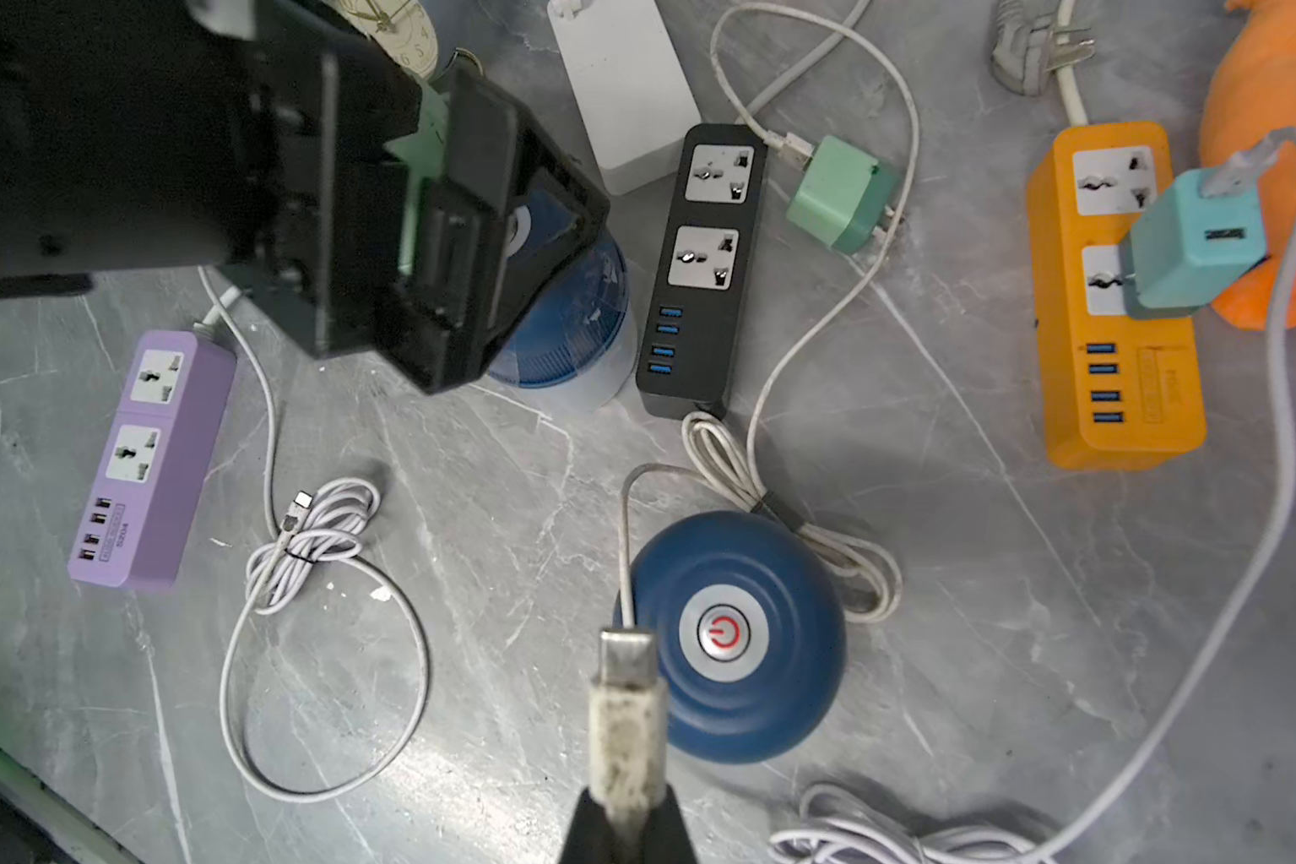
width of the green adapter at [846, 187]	4.6cm.
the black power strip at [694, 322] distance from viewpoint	30.5cm.
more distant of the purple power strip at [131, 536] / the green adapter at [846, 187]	The purple power strip.
